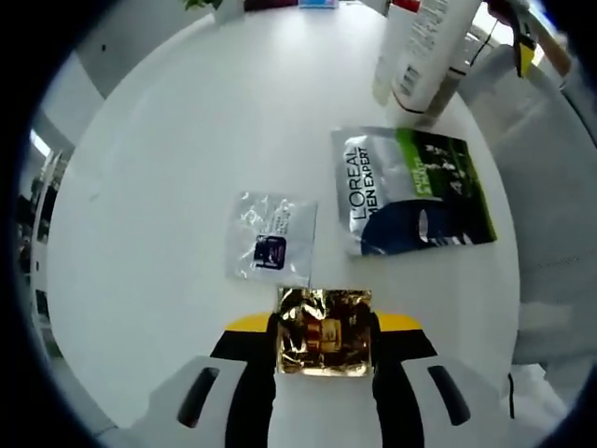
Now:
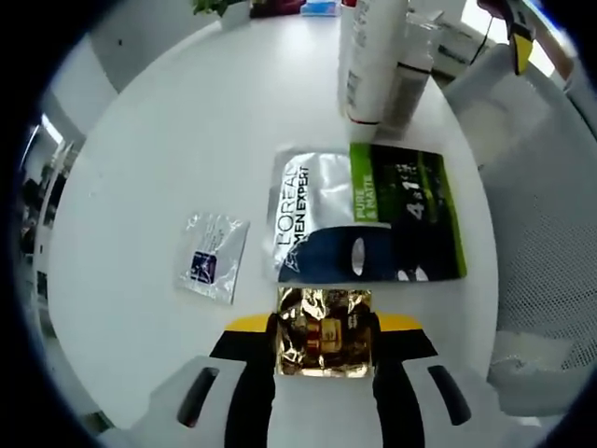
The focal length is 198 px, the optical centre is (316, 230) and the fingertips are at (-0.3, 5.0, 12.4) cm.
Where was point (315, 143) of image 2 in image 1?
[364, 126]
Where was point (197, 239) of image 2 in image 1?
[256, 222]
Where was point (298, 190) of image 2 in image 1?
[362, 169]
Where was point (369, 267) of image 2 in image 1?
[431, 235]
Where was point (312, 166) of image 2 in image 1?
[368, 147]
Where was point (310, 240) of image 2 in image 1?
[383, 213]
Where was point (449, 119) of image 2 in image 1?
[463, 109]
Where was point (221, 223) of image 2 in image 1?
[285, 203]
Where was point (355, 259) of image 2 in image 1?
[422, 229]
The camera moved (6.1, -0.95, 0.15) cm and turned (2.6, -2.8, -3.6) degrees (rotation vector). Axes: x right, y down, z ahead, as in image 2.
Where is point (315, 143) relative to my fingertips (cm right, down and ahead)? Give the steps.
In image 1: (364, 126)
Lens distortion: too large to triangulate
Estimated depth ≈ 16.6 cm
Right of the camera ≈ -0.1 cm
Down from the camera ≈ -7.8 cm
From the fingertips = (right, down, depth) - fingertips = (-0.1, -7.8, 16.6) - (-0.3, 5.0, 12.4) = (0.2, -12.8, 4.2) cm
Would the fingertips close on that exact spot? no
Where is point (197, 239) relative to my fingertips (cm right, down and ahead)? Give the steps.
In image 1: (256, 222)
Lens distortion: too large to triangulate
Estimated depth ≈ 14.2 cm
Right of the camera ≈ -9.8 cm
Down from the camera ≈ 0.8 cm
From the fingertips = (right, down, depth) - fingertips = (-9.8, 0.8, 14.2) - (-0.3, 5.0, 12.4) = (-9.5, -4.2, 1.8) cm
Would the fingertips close on that exact spot? no
